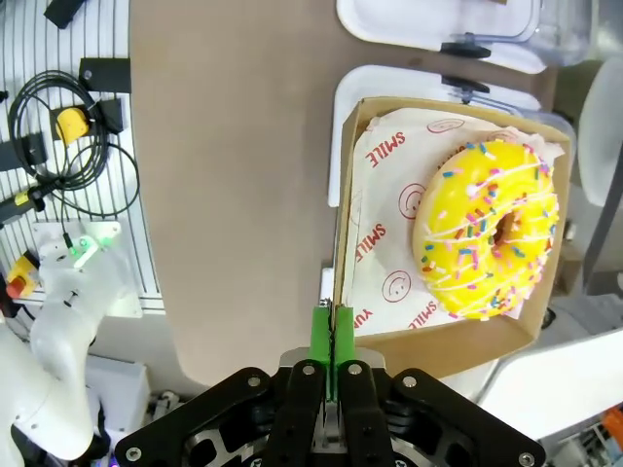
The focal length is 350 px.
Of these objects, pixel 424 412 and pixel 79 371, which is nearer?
pixel 424 412

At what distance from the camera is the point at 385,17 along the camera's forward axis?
1.166ft

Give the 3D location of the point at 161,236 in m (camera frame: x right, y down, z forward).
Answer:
(-0.221, -0.008, 0.484)

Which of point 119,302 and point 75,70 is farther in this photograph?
point 119,302

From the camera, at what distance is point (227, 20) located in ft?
1.161

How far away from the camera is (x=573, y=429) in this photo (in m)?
3.261

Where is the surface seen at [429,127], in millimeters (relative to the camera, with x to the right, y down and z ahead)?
(55, -54, 156)

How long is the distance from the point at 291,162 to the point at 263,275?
18.1 centimetres

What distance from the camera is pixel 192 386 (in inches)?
78.56

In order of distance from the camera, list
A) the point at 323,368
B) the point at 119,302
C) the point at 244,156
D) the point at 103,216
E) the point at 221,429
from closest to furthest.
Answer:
the point at 221,429 < the point at 323,368 < the point at 244,156 < the point at 103,216 < the point at 119,302

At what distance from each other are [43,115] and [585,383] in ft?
5.732

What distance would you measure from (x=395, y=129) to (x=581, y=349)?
105.2 cm

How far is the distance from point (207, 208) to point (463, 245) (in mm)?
384

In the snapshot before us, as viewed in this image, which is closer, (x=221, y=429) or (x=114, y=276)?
(x=221, y=429)

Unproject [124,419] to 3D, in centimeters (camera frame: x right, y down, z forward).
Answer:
(-100.6, 94.5, 153.1)

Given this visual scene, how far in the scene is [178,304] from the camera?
21.51 inches

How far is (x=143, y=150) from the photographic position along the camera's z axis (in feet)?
1.380

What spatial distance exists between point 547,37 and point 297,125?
1.274 ft

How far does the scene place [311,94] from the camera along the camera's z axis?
41.0cm

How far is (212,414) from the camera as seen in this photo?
0.087 meters

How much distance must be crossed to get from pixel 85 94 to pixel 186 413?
593 mm

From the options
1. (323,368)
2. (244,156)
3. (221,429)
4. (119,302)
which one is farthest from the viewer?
(119,302)

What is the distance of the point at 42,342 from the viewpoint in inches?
16.61
